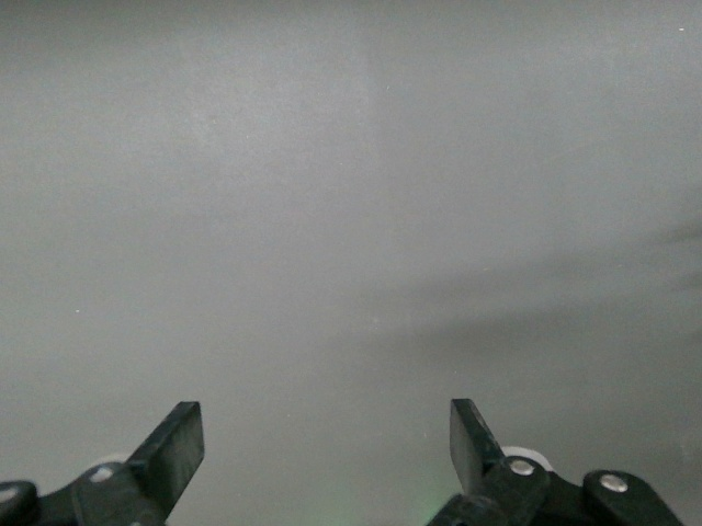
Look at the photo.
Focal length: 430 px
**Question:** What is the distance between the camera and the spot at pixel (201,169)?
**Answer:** About 533 millimeters

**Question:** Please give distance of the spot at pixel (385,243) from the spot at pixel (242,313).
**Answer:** About 212 millimeters

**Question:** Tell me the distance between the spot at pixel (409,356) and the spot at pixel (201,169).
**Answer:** About 366 millimeters

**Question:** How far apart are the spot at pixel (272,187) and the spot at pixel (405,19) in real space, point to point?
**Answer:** About 255 millimeters

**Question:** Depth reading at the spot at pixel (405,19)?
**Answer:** About 497 millimeters

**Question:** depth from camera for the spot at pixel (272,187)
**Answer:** About 537 millimeters

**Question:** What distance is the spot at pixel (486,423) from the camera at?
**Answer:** About 596 millimeters

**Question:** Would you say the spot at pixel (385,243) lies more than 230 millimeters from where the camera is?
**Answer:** Yes

